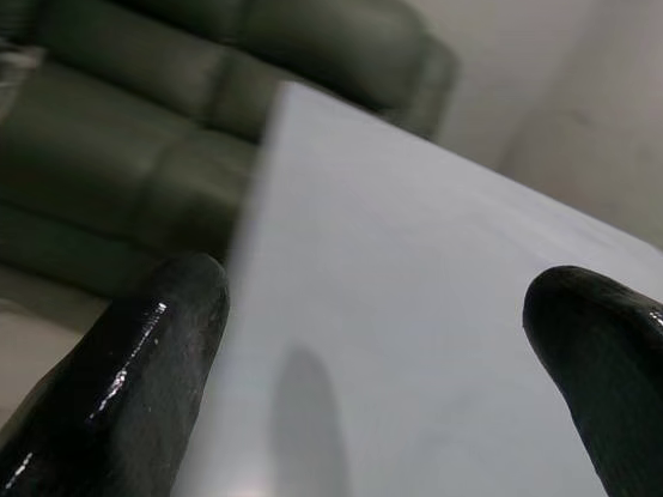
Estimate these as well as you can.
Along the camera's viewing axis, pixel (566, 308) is 3.4in out.
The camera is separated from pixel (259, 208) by 12.1in.
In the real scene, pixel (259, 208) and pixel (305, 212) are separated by 1.5in, point to point.
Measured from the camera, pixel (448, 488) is 6.7in away.
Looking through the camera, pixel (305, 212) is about 13.1in away.
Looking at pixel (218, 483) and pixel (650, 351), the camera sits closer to pixel (650, 351).
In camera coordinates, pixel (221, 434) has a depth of 6.0in.
